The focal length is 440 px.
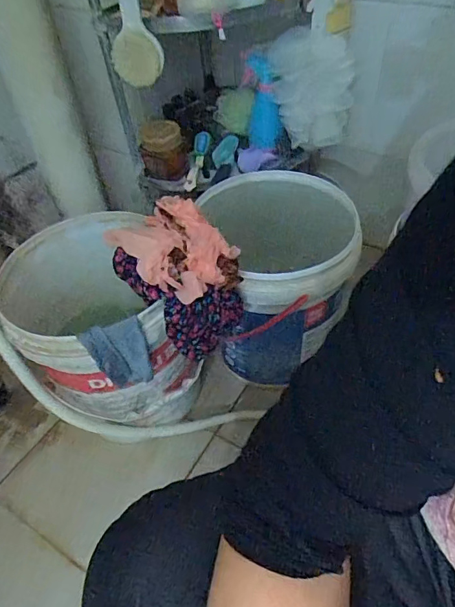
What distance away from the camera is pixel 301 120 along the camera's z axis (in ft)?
2.752

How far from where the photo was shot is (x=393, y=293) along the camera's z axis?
0.231 metres

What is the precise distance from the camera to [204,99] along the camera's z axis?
954 millimetres

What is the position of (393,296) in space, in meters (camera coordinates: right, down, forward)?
(0.090, -0.004, 0.232)

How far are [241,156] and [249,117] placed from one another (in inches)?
4.28

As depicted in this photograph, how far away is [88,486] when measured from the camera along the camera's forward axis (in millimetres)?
819

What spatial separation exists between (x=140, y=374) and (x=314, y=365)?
1.472 feet

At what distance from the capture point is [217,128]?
100.8 centimetres

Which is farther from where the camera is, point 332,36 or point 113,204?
point 113,204

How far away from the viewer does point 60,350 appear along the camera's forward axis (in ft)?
2.033

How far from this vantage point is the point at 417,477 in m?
0.243

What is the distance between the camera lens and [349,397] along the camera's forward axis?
0.254 metres

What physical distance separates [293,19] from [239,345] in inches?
23.74

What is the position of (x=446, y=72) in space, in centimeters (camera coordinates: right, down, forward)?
(41.7, -44.0, 81.0)

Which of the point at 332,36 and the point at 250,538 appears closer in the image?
the point at 250,538

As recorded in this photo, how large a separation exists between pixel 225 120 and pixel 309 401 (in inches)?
34.85

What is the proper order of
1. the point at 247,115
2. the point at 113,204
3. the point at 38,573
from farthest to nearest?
1. the point at 113,204
2. the point at 247,115
3. the point at 38,573

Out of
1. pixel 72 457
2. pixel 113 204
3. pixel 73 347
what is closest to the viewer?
pixel 73 347

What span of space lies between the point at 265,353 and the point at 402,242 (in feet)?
2.151

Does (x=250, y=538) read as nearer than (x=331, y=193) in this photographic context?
Yes

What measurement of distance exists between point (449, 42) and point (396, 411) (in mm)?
802

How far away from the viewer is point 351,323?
0.245 meters

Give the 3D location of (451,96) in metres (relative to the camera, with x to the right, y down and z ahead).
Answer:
(0.444, -0.411, 0.842)
